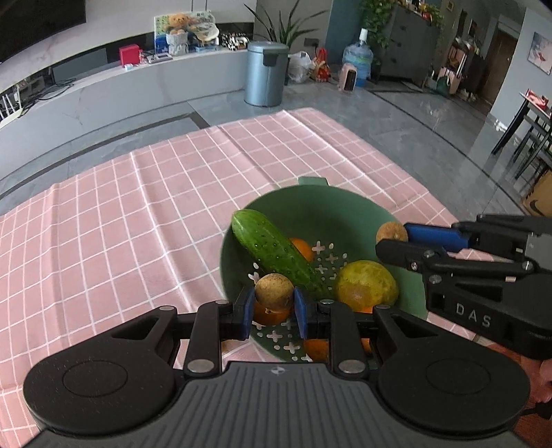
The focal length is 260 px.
point (x=286, y=9) camera depth: 57.7 in.
3D distance between point (x=286, y=9) and point (x=222, y=317): 87.9 in.
point (x=222, y=317) or point (x=430, y=150) farther away: Point (x=430, y=150).
point (x=229, y=340) compared to point (x=213, y=263), nearer: Point (x=229, y=340).
point (x=196, y=208) z distance from camera: 13.5 in.
point (x=490, y=160) depth: 64.4 in.
3D distance between point (x=229, y=340) and point (x=213, y=263): 3.7 in.
